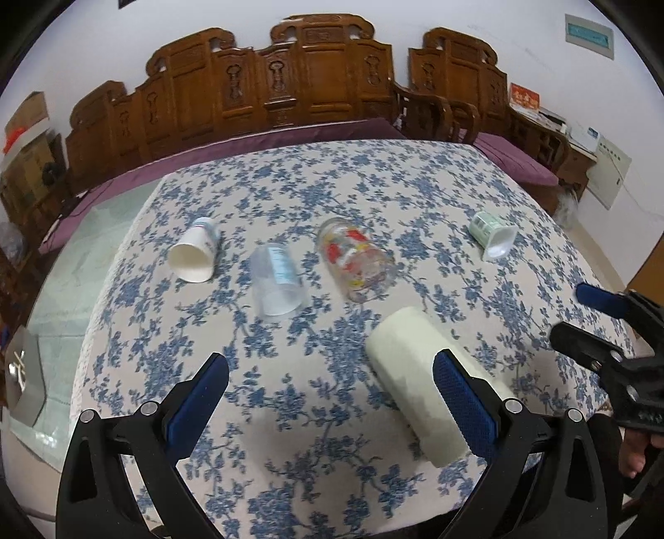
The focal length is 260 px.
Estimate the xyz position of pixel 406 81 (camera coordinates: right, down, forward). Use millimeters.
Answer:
(417, -1115, 1045)

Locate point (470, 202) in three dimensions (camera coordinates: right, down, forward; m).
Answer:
(0.284, -0.163, 0.448)

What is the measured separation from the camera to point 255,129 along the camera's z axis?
3.566 ft

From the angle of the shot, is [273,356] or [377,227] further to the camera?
[377,227]

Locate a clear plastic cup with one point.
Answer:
(276, 286)

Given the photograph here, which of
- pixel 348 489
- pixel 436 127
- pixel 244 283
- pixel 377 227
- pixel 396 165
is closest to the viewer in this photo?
pixel 348 489

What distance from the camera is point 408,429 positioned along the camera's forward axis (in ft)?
0.69

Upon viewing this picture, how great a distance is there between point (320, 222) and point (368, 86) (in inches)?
43.64

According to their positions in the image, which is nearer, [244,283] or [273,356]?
[273,356]

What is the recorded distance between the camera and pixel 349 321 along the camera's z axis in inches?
11.41

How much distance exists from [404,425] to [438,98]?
937 millimetres

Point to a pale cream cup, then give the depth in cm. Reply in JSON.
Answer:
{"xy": [419, 373], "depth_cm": 18.5}

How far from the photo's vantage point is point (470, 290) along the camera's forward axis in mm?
312

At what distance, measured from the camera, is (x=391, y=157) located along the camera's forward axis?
570mm

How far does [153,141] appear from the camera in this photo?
1.00 metres

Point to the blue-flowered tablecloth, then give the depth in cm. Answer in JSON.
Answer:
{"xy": [291, 398], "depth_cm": 23.5}

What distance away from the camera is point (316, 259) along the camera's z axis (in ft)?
1.16

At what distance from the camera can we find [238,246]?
1.240ft

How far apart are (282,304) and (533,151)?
5.180 ft

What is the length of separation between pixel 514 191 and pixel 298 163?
547mm

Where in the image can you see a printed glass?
(357, 259)

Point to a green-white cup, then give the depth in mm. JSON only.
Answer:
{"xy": [494, 234], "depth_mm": 312}

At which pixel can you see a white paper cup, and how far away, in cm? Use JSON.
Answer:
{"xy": [195, 257], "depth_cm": 30.8}
